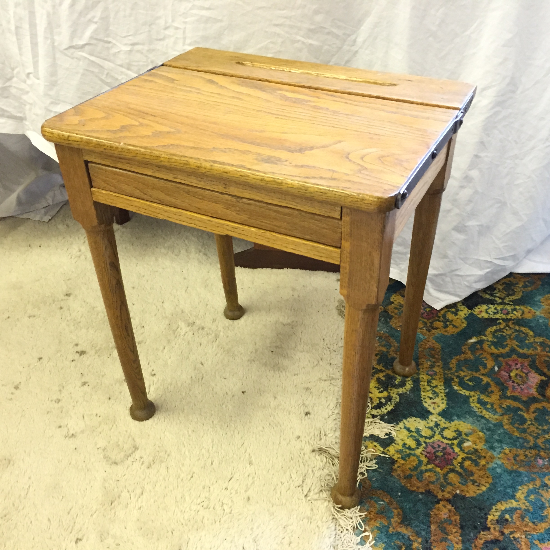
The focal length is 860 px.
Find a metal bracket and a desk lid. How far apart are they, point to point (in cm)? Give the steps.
Metal bracket: pixel (431, 154), depth ≈ 140.9 cm
Desk lid: pixel (267, 131), depth ≈ 147.0 cm
Offset across the image ≈ 27.5 cm
Depth offset = 147.0 - 140.9 = 6.1 cm
Total distance = sqrt(offset across the image^2 + depth offset^2) = sqrt(27.5^2 + 6.1^2) = 28.2 cm
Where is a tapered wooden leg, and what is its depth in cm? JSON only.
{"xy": [359, 331], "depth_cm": 144.3}
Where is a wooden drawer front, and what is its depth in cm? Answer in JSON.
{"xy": [218, 184], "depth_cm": 141.6}
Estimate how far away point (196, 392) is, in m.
1.99
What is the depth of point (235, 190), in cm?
140.3
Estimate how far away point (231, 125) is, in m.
1.49
